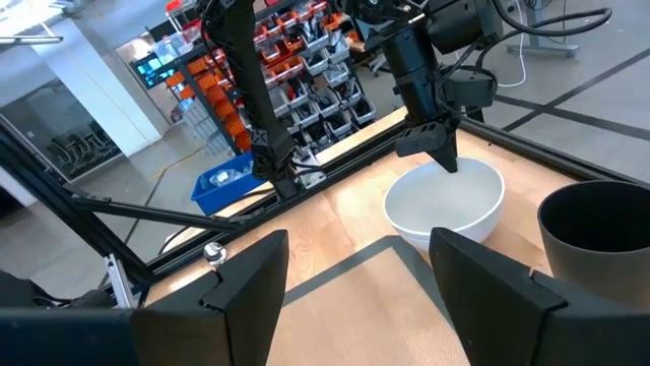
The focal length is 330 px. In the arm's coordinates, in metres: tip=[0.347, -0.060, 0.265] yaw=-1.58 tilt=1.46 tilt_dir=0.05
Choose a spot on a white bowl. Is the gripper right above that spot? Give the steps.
White bowl: pixel (434, 198)
Spot straight below the gripper: below the image
Offset right in the image ~ 0.053 m
Offset up in the image ~ 0.327 m
Image right, in the arm's axes = (cos(yaw), sin(yaw)) = (cos(-1.58), sin(-1.58)) = (-0.009, -1.000)
Image up, in the arm's axes = (-sin(yaw), cos(yaw)) = (1.000, -0.009)
Move = offset right * image right + offset up * image up = 0.053 * (-0.009, -1.000) + 0.327 * (1.000, -0.009) = (0.327, -0.056) m
Goal = tip + move = (0.347, -0.060) + (0.327, -0.056) = (0.674, -0.116) m
Distance to move = sqrt(0.327**2 + (-0.056)**2) = 0.332 m
Lined up (within 0.02 m)? 0.332 >= 0.02, so no
